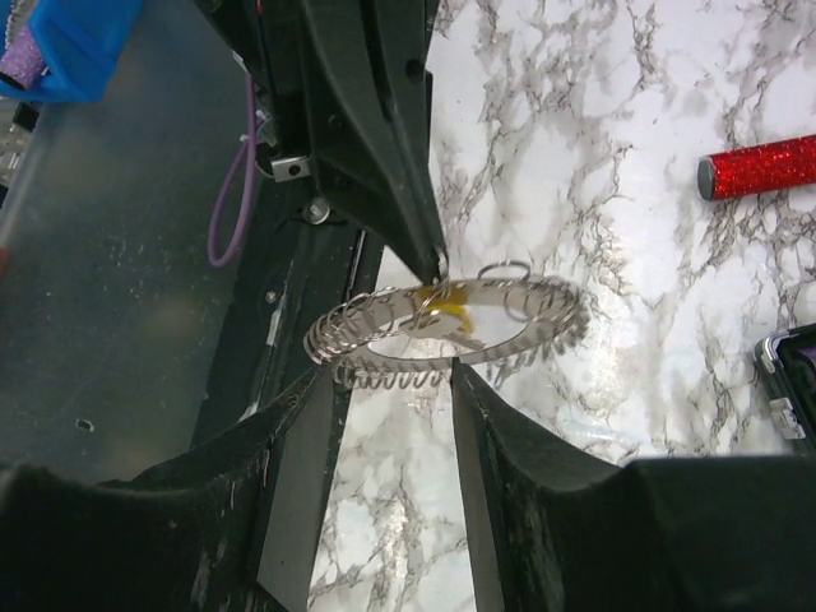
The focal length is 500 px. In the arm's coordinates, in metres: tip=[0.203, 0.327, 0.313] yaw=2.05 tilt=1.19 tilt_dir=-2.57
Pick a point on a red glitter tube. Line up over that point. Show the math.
Red glitter tube: pixel (783, 165)
Spot straight below the gripper: (481, 434)
Gap right in the picture ≈ 0.255 m
Gap up in the picture ≈ 0.199 m
Picture right, in the arm's axes = (cos(yaw), sin(yaw)) = (cos(2.05), sin(2.05)) = (-0.461, 0.887)
Picture up, in the arm's axes = (-sin(yaw), cos(yaw)) = (-0.887, -0.461)
Move = gap right × picture right + gap up × picture up = 0.255 × (-0.461, 0.887) + 0.199 × (-0.887, -0.461) = (-0.294, 0.134) m
New position = tip + move = (0.203, 0.327) + (-0.294, 0.134) = (-0.091, 0.461) m
Distance to move = √((-0.294)² + 0.134²) = 0.323 m
Lined up before moving (within 0.02 m)? 0.323 ≥ 0.02, so no
